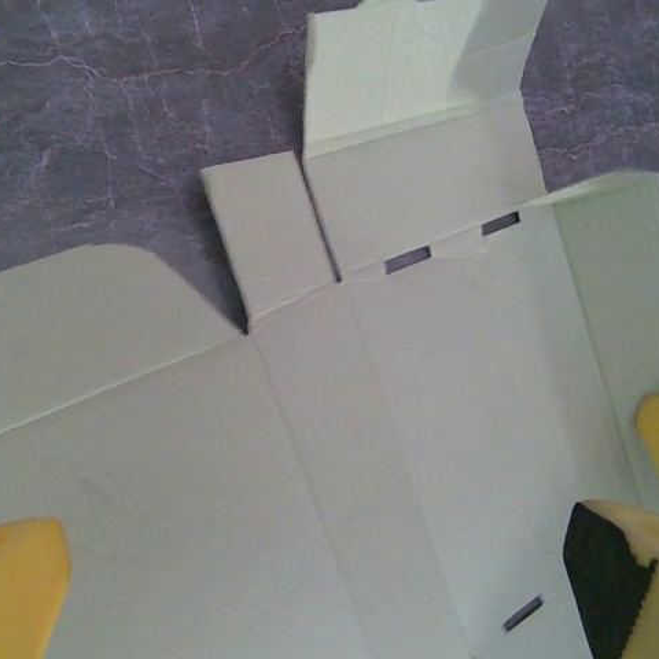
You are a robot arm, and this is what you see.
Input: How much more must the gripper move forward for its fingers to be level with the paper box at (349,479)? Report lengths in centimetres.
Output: 7.1 cm.
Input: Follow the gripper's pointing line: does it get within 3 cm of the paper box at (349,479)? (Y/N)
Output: N.
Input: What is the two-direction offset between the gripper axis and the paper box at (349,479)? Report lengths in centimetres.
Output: Right by 1.2 cm, then down by 5.0 cm.
